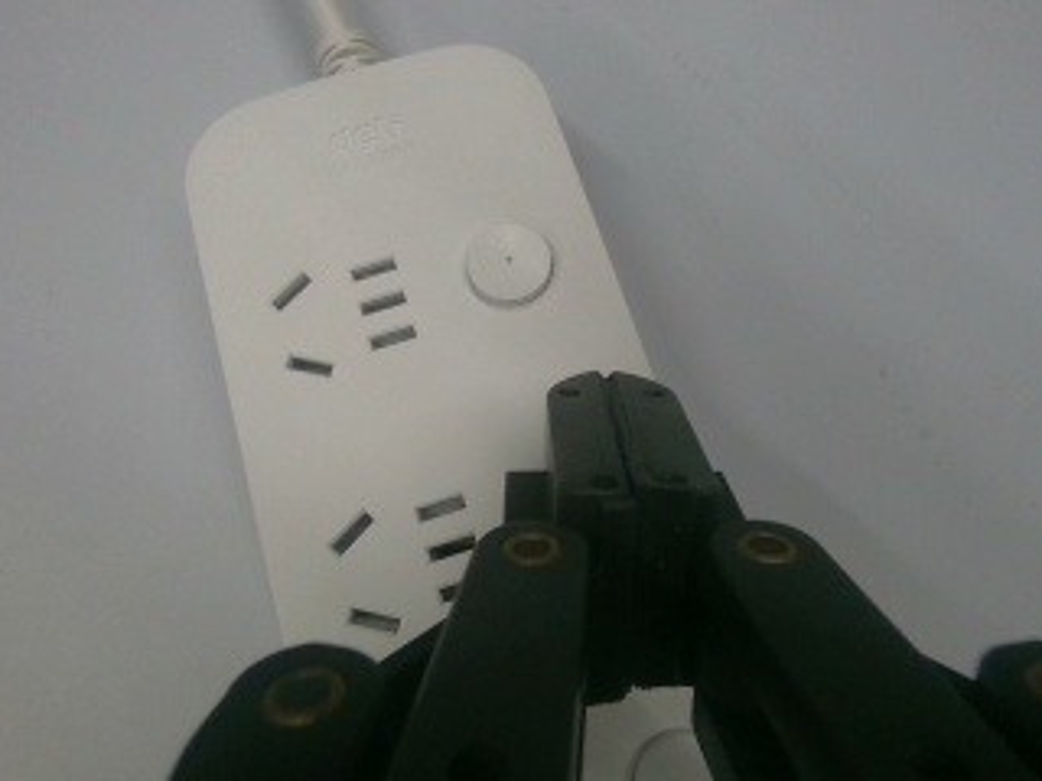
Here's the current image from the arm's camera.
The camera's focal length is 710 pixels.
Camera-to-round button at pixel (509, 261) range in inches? Depth: 4.6 in.
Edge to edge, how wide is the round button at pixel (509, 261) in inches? Approximately 0.5 in.
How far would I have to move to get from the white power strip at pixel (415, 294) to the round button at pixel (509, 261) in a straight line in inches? Just about 0.6 in.
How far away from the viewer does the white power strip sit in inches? Estimated at 4.6 in.
